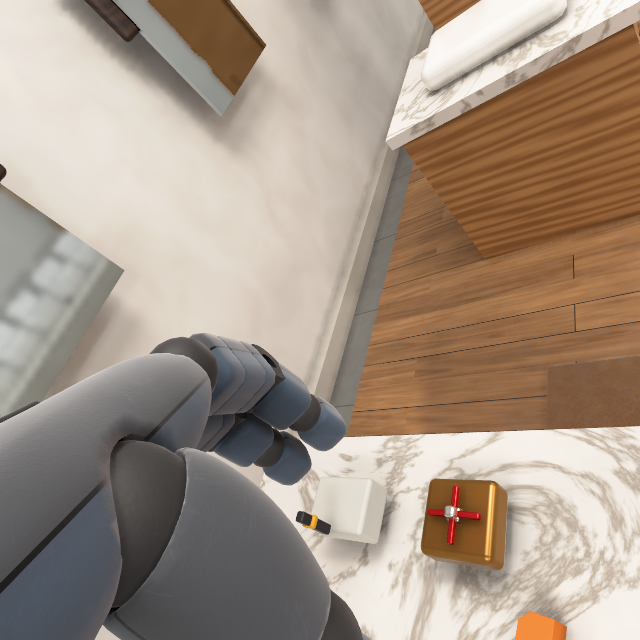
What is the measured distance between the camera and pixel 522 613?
25.70 inches

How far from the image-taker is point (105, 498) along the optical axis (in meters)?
0.060

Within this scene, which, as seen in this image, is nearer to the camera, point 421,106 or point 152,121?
point 421,106

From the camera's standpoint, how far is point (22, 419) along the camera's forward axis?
6.7cm

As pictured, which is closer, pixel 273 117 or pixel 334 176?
pixel 273 117

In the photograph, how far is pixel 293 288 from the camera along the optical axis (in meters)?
2.573

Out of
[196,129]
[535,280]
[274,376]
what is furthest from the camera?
[196,129]

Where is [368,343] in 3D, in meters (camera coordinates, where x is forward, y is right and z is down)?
(2.550, 0.264, 0.128)

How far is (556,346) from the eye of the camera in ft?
5.847

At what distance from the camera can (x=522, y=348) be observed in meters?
1.875

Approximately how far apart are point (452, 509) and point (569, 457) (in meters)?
0.203

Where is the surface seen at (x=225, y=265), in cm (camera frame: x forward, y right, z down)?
(226.4, -45.6, -26.3)

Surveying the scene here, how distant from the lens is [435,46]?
180.5cm

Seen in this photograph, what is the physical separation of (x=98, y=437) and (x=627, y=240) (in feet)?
7.165

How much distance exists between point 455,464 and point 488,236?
5.125 ft

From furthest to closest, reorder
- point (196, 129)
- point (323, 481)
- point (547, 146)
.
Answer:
point (196, 129)
point (547, 146)
point (323, 481)

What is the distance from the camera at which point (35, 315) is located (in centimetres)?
145.5

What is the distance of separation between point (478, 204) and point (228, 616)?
2.157 metres

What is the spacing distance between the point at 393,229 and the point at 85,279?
1.969 metres

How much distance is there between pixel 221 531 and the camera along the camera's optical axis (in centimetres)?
6.7

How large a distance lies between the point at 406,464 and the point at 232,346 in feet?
2.793

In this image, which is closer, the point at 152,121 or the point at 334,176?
the point at 152,121

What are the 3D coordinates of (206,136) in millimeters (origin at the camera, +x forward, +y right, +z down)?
(2335, -565, -914)
